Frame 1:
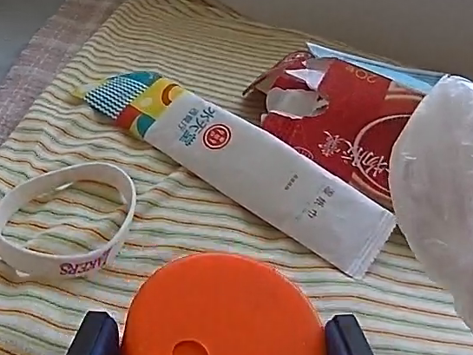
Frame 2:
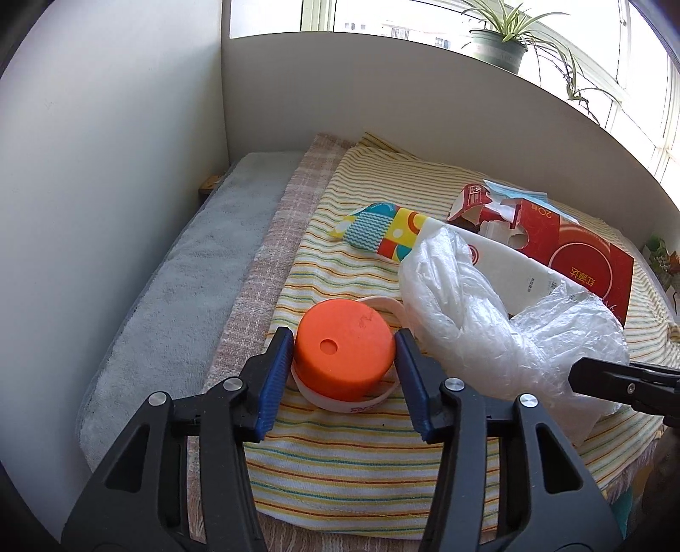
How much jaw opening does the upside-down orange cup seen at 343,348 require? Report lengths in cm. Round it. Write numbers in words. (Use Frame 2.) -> four centimetres
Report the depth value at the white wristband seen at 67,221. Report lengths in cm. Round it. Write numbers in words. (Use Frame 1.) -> twenty-three centimetres
